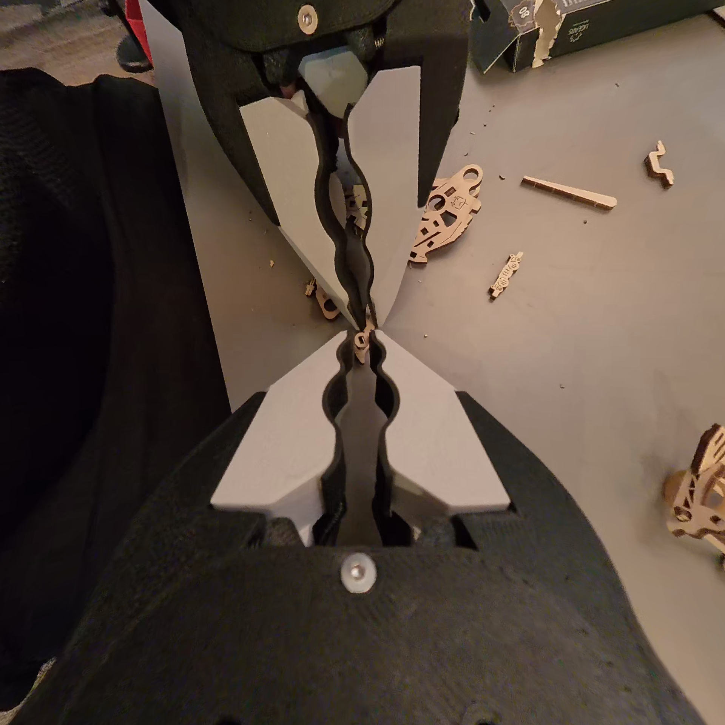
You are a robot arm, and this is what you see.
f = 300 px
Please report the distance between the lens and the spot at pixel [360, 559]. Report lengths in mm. 52 mm
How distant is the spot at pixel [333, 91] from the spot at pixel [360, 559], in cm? 15.4 cm
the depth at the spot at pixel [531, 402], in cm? 15.2 cm
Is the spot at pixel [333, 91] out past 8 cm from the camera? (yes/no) yes
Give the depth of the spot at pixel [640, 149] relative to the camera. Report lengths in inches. 7.4 in
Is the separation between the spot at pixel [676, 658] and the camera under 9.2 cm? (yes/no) no
